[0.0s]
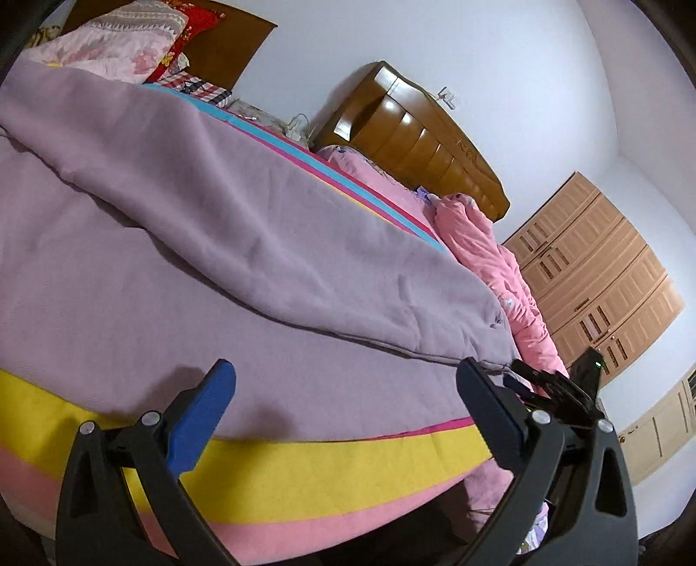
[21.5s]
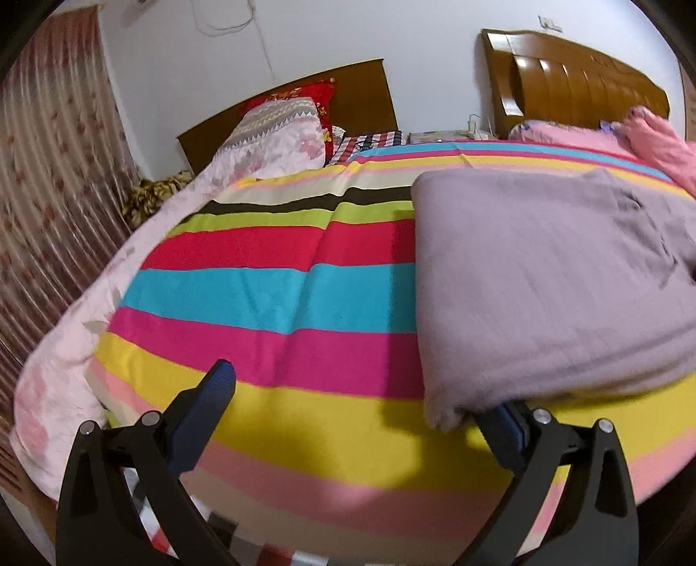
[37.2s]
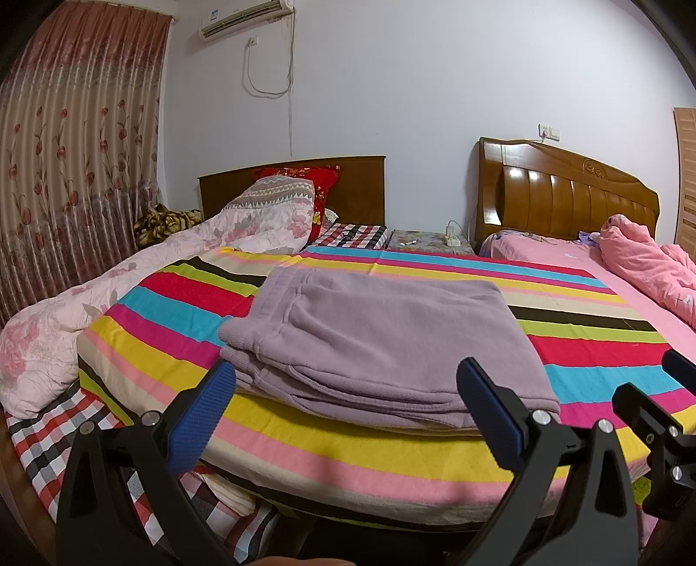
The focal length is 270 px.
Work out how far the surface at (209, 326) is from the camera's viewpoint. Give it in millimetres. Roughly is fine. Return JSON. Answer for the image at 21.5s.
{"estimate_mm": 202}
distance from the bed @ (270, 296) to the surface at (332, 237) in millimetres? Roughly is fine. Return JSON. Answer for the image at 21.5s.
{"estimate_mm": 80}
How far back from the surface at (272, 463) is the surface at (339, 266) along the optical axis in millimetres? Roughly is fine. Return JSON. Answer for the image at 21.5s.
{"estimate_mm": 97}
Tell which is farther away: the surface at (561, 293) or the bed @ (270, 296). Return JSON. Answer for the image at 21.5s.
{"estimate": "bed @ (270, 296)"}
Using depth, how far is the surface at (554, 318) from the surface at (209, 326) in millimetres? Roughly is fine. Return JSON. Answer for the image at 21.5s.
{"estimate_mm": 235}
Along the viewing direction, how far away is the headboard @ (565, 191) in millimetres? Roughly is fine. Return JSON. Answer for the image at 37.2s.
{"estimate_mm": 1138}
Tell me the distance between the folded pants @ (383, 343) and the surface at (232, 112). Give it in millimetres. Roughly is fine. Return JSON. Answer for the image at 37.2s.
{"estimate_mm": 2132}
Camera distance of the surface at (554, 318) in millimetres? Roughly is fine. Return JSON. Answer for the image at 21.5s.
{"estimate_mm": 95}
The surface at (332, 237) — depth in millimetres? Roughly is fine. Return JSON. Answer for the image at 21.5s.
{"estimate_mm": 242}
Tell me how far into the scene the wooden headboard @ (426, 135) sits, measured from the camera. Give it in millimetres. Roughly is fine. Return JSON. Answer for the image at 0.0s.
{"estimate_mm": 1407}
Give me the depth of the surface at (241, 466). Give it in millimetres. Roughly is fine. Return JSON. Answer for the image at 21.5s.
{"estimate_mm": 114}
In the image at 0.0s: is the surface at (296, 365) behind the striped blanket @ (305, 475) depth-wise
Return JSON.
{"estimate": true}
